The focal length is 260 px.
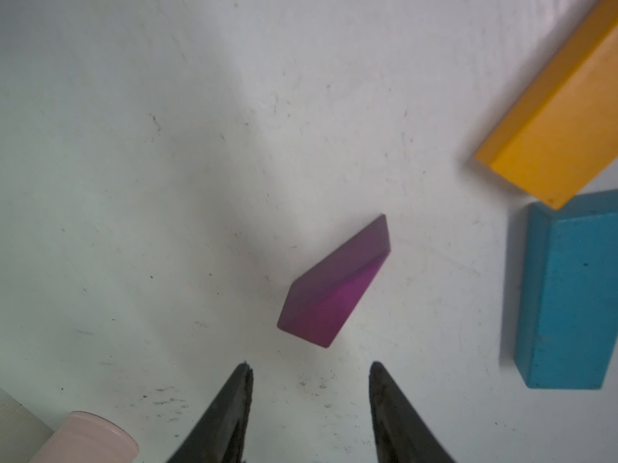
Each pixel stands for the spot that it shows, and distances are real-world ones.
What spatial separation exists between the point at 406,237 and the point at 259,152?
2.95 inches

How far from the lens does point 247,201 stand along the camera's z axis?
0.13 metres

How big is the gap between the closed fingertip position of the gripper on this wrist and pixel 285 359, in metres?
0.09

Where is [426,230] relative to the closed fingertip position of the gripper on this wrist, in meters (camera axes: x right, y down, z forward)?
(0.051, -0.050, 0.019)

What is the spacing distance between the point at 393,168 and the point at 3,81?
0.18 meters

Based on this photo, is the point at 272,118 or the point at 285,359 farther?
the point at 285,359

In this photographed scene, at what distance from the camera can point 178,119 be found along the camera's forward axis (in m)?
0.12

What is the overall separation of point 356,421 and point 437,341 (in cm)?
10.1

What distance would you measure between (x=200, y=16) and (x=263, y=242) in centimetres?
9.1

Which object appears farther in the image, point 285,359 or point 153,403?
point 153,403

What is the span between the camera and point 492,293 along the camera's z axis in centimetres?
12.3

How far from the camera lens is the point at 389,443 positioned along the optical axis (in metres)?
0.08

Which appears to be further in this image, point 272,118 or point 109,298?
point 109,298

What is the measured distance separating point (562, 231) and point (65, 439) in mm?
440

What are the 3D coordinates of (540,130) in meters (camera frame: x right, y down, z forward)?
(0.070, -0.029, 0.078)

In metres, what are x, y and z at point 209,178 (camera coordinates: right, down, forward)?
(-0.048, -0.024, 0.125)

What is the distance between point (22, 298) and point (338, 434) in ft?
0.90

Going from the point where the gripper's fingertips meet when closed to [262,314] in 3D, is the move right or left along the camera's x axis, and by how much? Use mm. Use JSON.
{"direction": "left", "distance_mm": 30}

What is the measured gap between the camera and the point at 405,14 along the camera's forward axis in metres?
0.08

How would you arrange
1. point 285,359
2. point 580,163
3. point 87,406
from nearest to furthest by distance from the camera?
1. point 580,163
2. point 285,359
3. point 87,406

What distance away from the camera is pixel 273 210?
126mm

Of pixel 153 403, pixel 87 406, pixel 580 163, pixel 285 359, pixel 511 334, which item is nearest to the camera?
pixel 580 163

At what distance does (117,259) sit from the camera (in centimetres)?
16.6

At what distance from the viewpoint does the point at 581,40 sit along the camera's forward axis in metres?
0.07

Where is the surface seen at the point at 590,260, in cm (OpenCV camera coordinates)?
(10.3, 1.0, 9.4)

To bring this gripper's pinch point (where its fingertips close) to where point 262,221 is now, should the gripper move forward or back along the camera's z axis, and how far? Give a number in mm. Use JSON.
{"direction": "forward", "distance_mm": 35}

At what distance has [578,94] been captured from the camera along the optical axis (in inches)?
2.86
